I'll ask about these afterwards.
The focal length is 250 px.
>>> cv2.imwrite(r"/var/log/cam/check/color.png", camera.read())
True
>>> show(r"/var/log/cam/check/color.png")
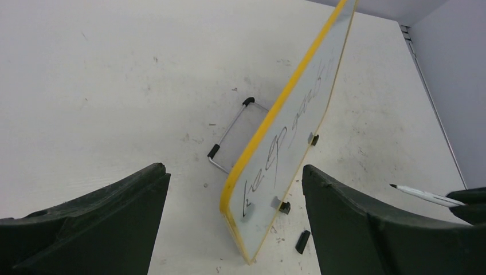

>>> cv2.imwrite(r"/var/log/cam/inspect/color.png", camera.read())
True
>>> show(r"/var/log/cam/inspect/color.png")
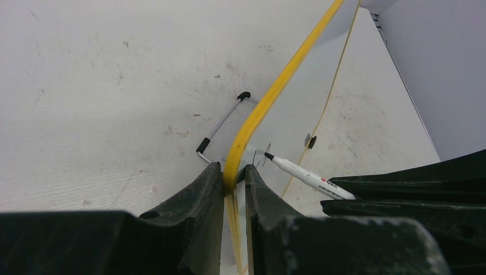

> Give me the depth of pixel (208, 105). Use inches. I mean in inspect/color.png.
Approx. 16.6 inches
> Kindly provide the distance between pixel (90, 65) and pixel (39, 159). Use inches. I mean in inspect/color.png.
Approx. 5.8 inches
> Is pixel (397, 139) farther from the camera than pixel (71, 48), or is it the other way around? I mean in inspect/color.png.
Pixel (397, 139)
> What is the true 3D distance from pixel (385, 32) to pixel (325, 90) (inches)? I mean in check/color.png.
Approx. 22.3 inches
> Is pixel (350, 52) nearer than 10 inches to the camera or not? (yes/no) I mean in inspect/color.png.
No
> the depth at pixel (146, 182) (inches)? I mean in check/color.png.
Approx. 4.6 inches
